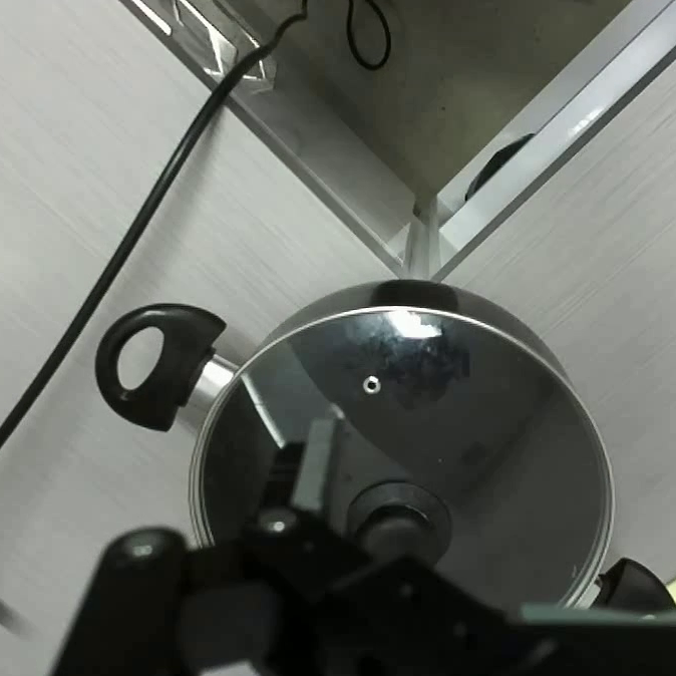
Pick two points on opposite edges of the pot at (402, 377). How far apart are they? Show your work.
Real span ≈ 29.4 cm
Opposite edges: (95, 366), (609, 475)
Apparent span = √((609 − 95)² + (475 − 366)²) = 525 px
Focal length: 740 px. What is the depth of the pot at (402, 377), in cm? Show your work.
Depth = focal length × real span ÷ apparent span = 740 × 29.4 ÷ 525 = 41.4 cm
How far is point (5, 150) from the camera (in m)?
0.478
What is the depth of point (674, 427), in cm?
52.5
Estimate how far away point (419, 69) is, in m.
1.286
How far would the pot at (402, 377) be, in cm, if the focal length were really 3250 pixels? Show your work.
Depth = focal length × real span ÷ apparent span = 3250 × 29.4 ÷ 525 = 182.0 cm
